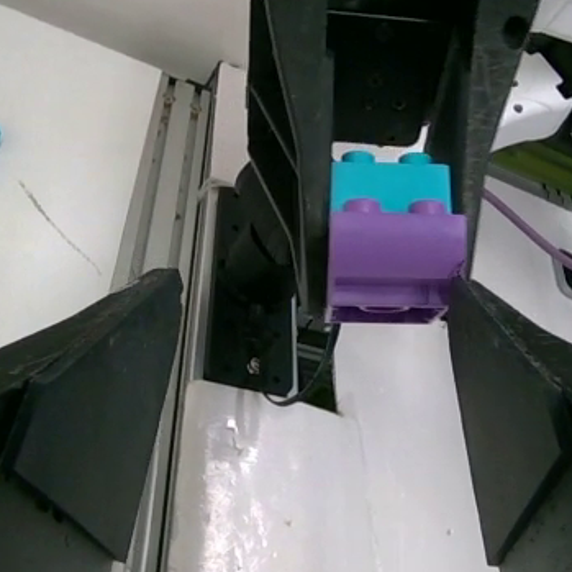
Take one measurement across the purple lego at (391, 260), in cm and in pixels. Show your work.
Physical size ≈ 3.2 cm
Endpoints: (330, 260), (463, 260)
Size in pixels = 463 − 330 = 133 px
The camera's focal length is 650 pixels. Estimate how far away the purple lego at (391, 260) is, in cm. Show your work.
Distance = focal length × physical size ÷ size in pixels = 650 × 3.2 ÷ 133 = 15.6 cm
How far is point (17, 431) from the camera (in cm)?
7.5
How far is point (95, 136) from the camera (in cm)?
57.0
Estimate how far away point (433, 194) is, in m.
0.166
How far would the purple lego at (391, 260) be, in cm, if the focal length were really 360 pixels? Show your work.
Distance = focal length × physical size ÷ size in pixels = 360 × 3.2 ÷ 133 = 8.7 cm
